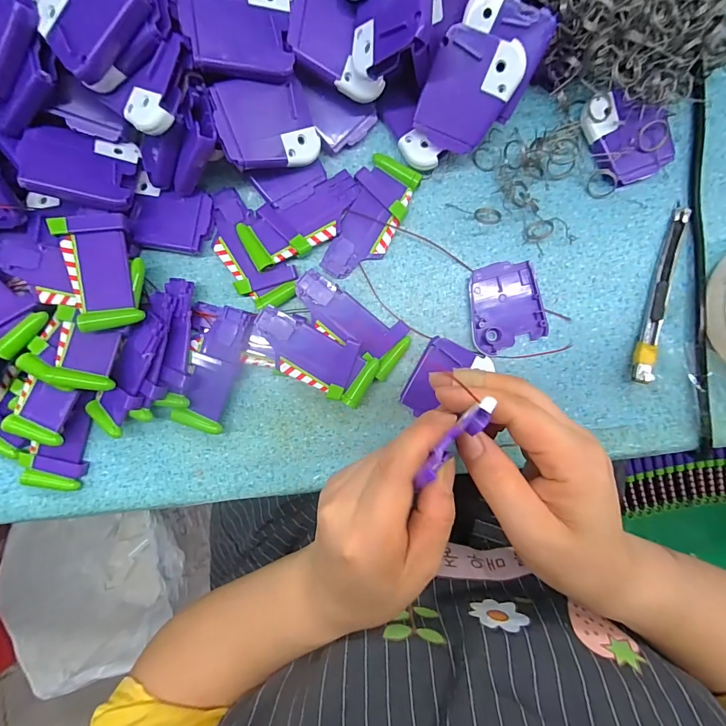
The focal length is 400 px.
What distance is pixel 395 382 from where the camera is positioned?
0.971 feet

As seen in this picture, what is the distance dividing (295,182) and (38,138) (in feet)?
0.515

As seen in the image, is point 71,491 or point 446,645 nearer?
point 446,645

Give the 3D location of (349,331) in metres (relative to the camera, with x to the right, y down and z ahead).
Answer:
(-0.009, -0.022, 0.284)

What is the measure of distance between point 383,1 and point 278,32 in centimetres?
6.2

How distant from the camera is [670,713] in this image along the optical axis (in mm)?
198

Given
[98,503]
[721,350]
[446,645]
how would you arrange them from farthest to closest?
[98,503] > [721,350] > [446,645]

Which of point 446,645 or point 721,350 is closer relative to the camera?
point 446,645

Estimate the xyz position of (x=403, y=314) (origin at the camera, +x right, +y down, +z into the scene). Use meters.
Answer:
(0.030, -0.035, 0.293)

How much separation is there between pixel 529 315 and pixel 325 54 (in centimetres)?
21.5

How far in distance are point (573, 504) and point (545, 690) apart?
97mm

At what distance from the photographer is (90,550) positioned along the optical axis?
0.817 meters

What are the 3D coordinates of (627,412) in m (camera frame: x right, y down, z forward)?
(0.196, 0.037, 0.294)

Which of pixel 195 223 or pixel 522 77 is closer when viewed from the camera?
pixel 522 77

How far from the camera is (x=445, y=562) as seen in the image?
0.972ft

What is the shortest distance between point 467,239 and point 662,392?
18.1cm

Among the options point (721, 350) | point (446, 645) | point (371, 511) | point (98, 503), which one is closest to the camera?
point (371, 511)

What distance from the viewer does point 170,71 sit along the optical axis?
21.6 cm

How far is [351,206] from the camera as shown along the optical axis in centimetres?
28.3

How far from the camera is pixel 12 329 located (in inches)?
10.32

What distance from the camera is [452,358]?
0.934 feet

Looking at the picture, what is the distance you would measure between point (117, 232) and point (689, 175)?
15.62 inches

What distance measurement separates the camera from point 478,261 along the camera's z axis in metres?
0.290
